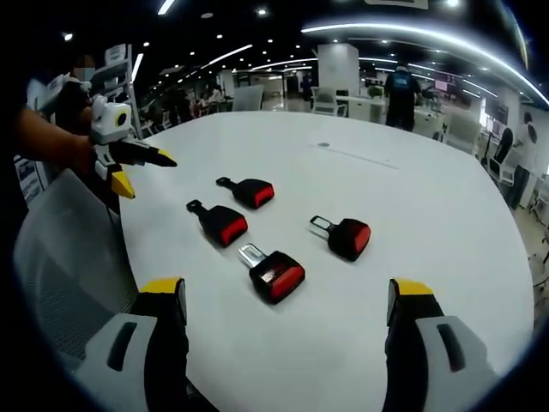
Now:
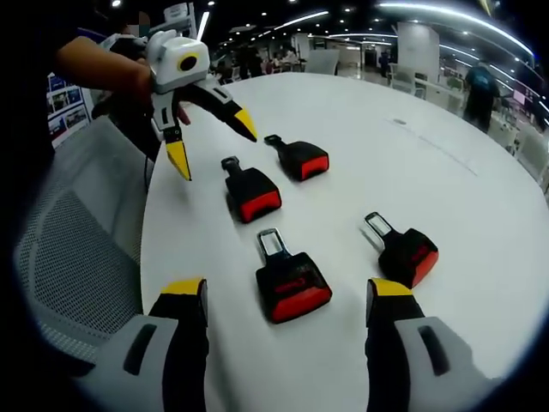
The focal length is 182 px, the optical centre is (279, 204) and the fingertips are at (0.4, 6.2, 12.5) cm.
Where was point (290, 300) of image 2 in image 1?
[279, 281]
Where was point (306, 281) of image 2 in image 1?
[285, 265]
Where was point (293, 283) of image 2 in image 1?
[277, 269]
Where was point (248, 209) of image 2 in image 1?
[225, 235]
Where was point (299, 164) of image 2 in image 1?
[252, 196]
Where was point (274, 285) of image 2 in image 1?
[263, 276]
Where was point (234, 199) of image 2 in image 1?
[210, 232]
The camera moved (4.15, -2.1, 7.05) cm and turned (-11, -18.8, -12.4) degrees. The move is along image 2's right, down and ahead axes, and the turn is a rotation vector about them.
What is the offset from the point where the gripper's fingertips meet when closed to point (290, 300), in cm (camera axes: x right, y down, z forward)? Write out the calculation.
Match in image 1: (279, 281)
Lens distortion: too large to triangulate
Estimated depth: about 12.3 cm
Right of the camera: about 0.9 cm
Down from the camera: about 7.2 cm
From the fingertips = (right, down, depth) - fingertips = (0.9, 7.2, 12.3) - (0.4, 6.2, 12.5) = (0.5, 1.0, -0.2) cm
Between the fingers? maybe
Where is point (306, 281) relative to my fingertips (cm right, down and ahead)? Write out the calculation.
Match in image 1: (285, 265)
Lens distortion: small
With the camera's turn undone = (285, 265) rotated by (11, 18.8, 12.4) degrees = (336, 237)
Disparity in y = 237 - 281 = -44 px
Pixels from centre = 237 - 204 = 33 px
Depth = (focal length * move down - pixels from centre * move ahead) / disparity = (182 * (-2.1) - 33 * 7.05) / (-44) = (-382.2 - 232.65) / (-44) = -614.85 / (-44) = 14.0 cm
Right of the camera: about 2.2 cm
Down from the camera: about 6.4 cm
From the fingertips = (right, down, depth) - fingertips = (2.2, 6.4, 14.0) - (0.4, 6.2, 12.5) = (1.8, 0.2, 1.5) cm
Between the fingers? maybe
